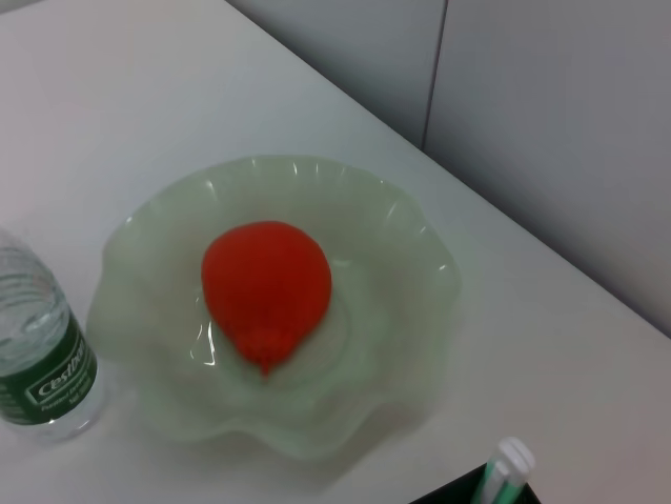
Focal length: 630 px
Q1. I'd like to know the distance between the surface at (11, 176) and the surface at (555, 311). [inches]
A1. 16.9in

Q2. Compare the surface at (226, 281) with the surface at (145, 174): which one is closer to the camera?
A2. The surface at (226, 281)

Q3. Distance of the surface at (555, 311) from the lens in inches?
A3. 17.2in

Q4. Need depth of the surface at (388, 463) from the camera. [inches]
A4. 14.6in

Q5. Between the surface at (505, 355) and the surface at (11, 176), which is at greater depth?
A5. The surface at (11, 176)

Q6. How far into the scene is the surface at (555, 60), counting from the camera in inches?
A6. 16.6in

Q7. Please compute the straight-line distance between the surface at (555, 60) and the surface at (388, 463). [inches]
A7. 11.0in

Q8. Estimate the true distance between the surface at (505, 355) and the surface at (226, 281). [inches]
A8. 7.3in

